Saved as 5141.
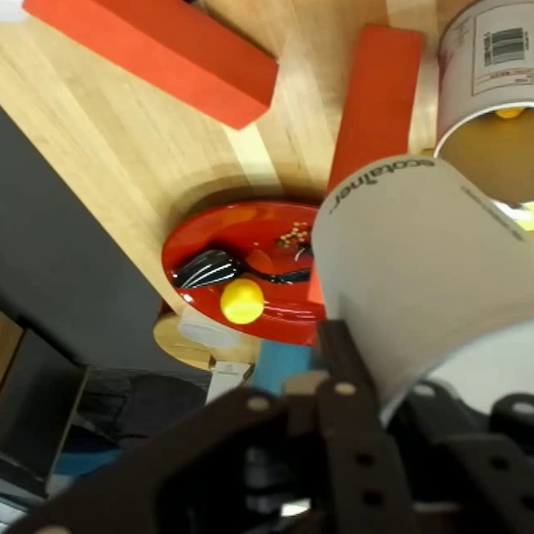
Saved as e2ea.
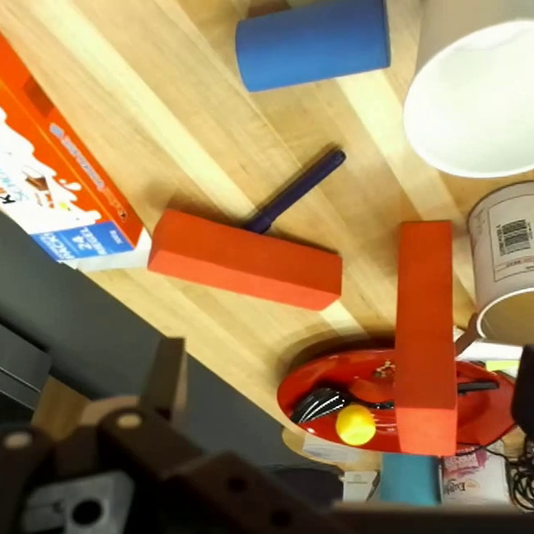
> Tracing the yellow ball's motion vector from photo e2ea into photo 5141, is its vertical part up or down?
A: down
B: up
B
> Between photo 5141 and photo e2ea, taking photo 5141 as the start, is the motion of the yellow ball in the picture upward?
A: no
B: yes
A
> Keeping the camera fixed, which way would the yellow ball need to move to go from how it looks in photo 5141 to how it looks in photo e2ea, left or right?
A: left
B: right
B
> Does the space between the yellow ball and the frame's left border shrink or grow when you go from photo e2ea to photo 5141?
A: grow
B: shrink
B
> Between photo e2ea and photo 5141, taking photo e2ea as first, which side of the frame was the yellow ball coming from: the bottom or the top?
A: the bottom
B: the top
A
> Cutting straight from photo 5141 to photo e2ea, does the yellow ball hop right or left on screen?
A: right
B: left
A
